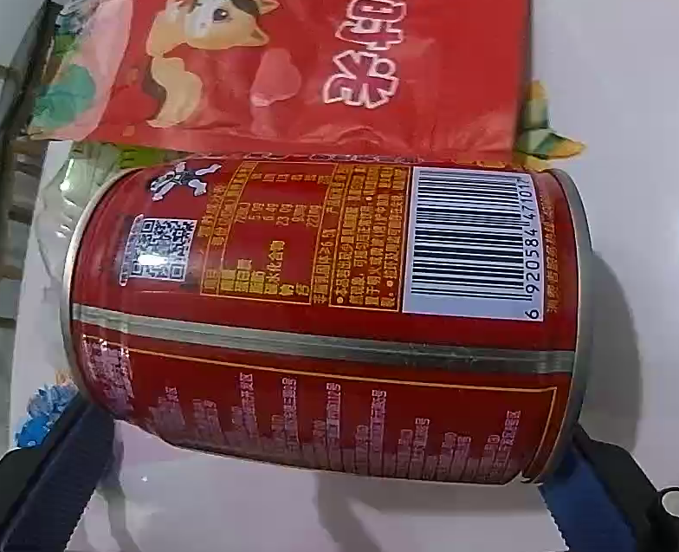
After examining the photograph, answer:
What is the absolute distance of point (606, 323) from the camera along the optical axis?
0.11 m

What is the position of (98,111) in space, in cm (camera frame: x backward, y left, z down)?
(-18.0, 9.0, -6.1)

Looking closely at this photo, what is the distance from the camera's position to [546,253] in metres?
0.08

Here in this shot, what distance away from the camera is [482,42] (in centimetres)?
14.2

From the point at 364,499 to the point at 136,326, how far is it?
0.284 feet

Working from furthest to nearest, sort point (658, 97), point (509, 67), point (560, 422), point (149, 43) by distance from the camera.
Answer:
point (149, 43) → point (509, 67) → point (658, 97) → point (560, 422)

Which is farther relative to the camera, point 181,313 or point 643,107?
point 643,107

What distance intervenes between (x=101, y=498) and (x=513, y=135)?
255mm

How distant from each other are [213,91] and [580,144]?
118 millimetres

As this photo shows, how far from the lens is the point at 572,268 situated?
78 mm

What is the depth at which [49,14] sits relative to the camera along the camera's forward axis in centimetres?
122.6

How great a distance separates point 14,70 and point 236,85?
5.103 feet

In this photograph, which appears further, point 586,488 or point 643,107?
point 643,107

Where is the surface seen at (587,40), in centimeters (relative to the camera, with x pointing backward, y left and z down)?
(-12.2, -6.7, -6.2)

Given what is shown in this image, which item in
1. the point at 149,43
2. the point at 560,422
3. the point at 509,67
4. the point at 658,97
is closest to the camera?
the point at 560,422

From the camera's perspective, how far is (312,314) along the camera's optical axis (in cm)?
8.1

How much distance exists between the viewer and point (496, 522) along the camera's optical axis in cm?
11.5

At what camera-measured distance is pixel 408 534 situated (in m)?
0.13

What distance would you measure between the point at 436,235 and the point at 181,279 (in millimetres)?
42

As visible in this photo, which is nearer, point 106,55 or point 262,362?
point 262,362

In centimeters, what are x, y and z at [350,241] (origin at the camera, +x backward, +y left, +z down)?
(-8.3, -0.2, -0.5)

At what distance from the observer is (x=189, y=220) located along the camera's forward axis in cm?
8.9
